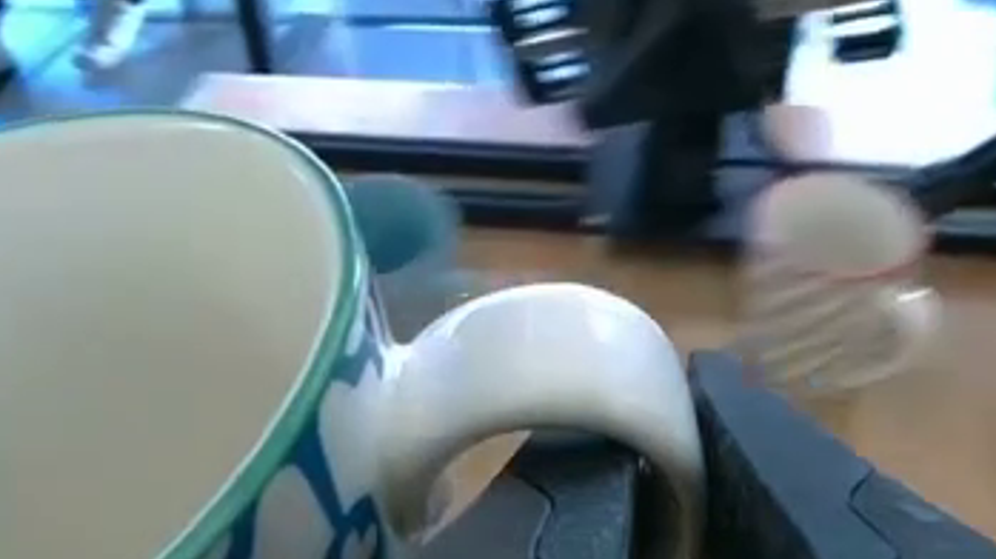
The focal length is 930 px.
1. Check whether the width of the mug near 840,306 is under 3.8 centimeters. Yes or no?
no
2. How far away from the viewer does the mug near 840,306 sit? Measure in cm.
44.9 centimeters from the camera.
